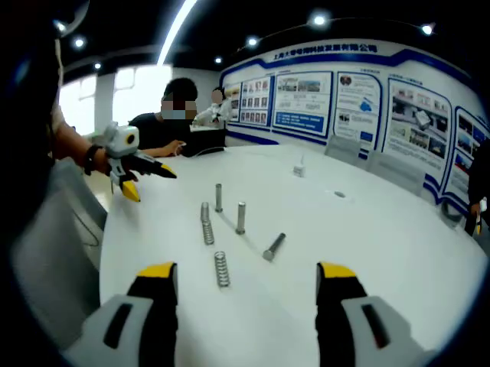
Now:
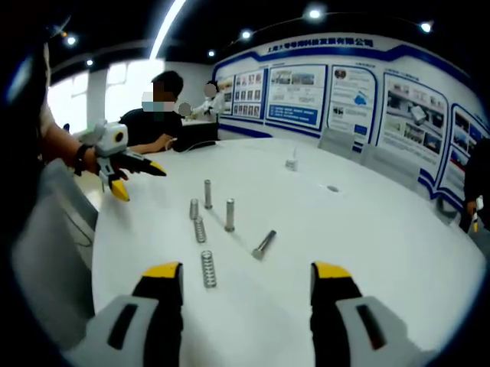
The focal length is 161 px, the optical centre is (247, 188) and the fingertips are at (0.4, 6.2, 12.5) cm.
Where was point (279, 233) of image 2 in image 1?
[288, 236]
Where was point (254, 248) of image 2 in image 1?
[265, 250]
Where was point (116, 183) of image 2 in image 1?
[127, 184]
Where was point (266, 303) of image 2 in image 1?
[275, 303]
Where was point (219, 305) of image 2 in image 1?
[229, 304]
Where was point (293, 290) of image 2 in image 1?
[300, 291]
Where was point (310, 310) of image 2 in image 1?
[315, 309]
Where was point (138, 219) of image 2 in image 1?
[148, 220]
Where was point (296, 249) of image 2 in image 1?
[305, 251]
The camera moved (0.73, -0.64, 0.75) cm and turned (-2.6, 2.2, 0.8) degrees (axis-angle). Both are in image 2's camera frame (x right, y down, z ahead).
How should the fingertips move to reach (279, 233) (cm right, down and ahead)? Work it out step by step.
Match in image 1: (288, 236)
Lens distortion: small
Corrected for the turn = (288, 236) rotated by (2.6, -2.2, -0.8) degrees = (282, 227)
Parallax in y = 227 - 233 = -6 px, too small to triangulate
Depth ≈ 26.5 cm
Right of the camera ≈ 5.5 cm
Down from the camera ≈ 7.7 cm
Offset = (right, down, depth) - fingertips = (5.5, 7.7, 26.5) - (0.4, 6.2, 12.5) = (5.1, 1.5, 14.0) cm
Would the fingertips close on that exact spot? no
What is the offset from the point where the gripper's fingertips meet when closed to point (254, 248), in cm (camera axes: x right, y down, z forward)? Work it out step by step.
Match in image 1: (265, 250)
Lens distortion: small
Corrected for the turn = (265, 250) rotated by (2.6, -2.2, -0.8) degrees = (259, 241)
Parallax in y = 241 - 248 = -7 px, too small to triangulate
Depth ≈ 21.2 cm
Right of the camera ≈ 0.9 cm
Down from the camera ≈ 8.3 cm
Offset = (right, down, depth) - fingertips = (0.9, 8.3, 21.2) - (0.4, 6.2, 12.5) = (0.5, 2.1, 8.7) cm
Would the fingertips close on that exact spot? no
